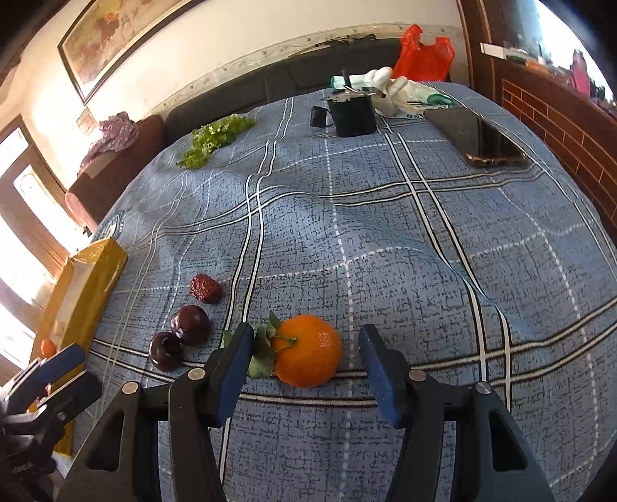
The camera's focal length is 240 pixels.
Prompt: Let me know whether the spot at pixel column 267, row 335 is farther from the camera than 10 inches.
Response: Nope

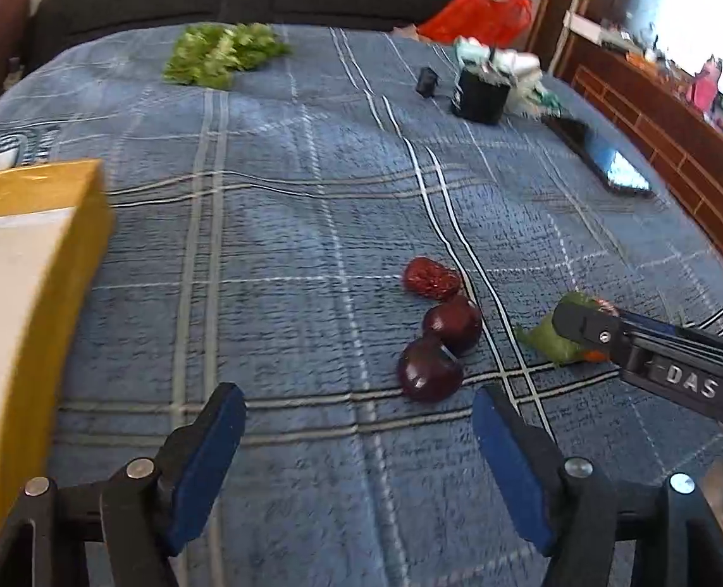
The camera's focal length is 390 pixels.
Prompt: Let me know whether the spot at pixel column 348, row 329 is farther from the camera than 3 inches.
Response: Yep

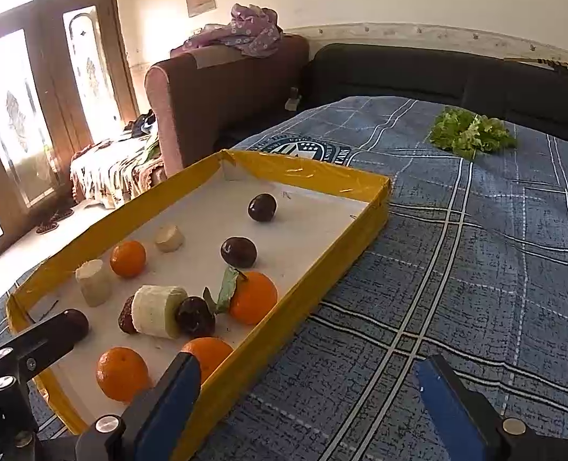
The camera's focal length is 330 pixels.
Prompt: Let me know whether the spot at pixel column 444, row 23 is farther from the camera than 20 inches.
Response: Yep

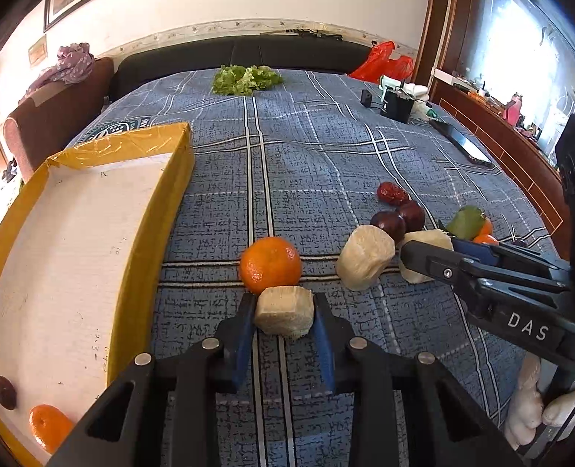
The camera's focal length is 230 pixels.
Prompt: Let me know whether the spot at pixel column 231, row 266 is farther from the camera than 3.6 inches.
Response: Yep

